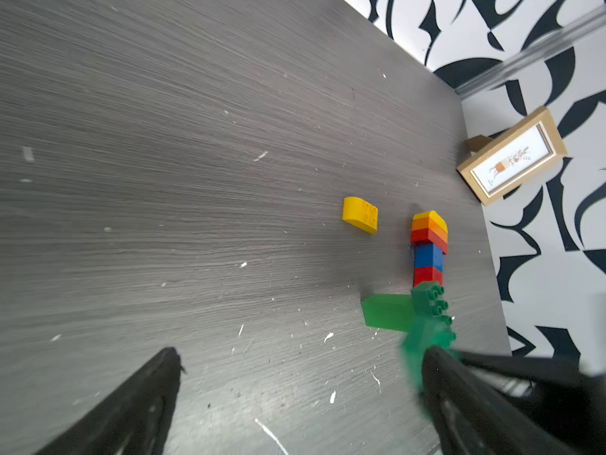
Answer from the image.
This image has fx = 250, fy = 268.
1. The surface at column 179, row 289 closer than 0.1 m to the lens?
No
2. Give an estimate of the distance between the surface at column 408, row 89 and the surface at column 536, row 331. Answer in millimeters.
About 638 mm apart.
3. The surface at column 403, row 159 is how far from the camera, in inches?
19.3 in, roughly.
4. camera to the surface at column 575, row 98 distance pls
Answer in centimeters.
Maybe 64.6 cm.
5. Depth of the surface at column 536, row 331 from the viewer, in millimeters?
I'd say 654 mm.
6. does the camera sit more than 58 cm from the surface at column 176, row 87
No
